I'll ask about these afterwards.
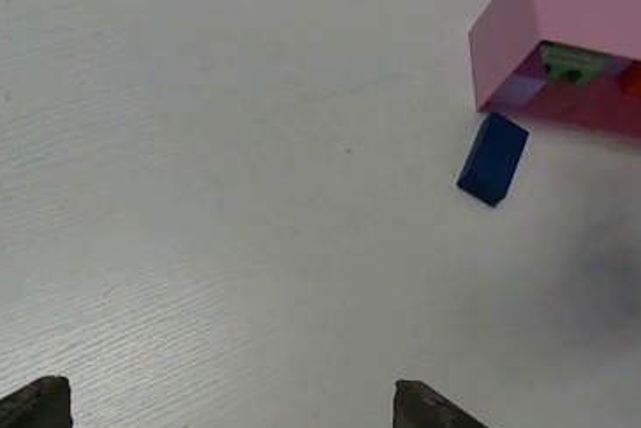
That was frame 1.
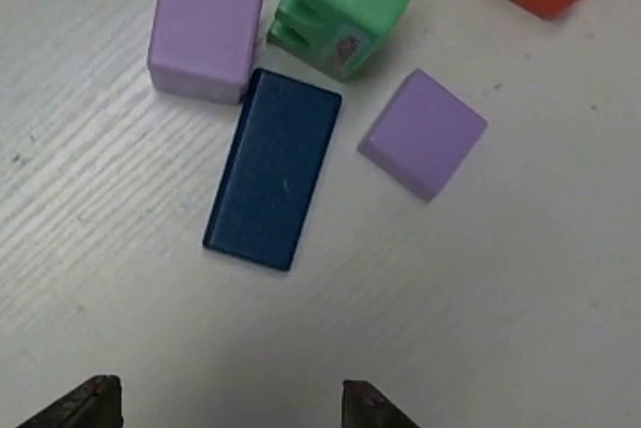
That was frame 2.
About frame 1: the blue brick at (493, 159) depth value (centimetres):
44.9
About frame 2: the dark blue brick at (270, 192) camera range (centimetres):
22.1
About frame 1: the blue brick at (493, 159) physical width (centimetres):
3.2
